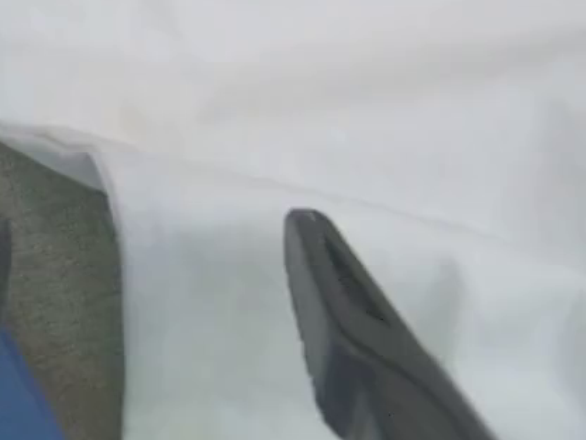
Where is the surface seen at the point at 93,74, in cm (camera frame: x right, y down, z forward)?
(-4.7, -3.5, 15.8)

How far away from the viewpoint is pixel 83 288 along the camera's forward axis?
149mm

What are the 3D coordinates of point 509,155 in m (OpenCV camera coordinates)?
(0.051, -0.016, 0.183)

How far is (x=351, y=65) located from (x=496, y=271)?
0.061 meters

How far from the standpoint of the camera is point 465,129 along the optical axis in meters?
0.181

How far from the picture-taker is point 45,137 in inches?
5.59

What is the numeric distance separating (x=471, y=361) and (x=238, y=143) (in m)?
0.070

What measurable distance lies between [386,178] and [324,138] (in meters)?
0.018

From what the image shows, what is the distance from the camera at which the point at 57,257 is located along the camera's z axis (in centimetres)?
14.7

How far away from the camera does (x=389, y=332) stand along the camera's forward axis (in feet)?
0.290

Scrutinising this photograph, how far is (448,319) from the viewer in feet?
0.525

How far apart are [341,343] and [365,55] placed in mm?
114

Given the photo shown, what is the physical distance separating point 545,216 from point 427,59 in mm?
48

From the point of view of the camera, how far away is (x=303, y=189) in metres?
0.159

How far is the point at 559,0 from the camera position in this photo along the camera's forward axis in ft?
0.684

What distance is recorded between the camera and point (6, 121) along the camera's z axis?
0.480 feet

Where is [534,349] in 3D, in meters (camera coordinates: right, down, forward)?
(0.053, 0.029, 0.174)
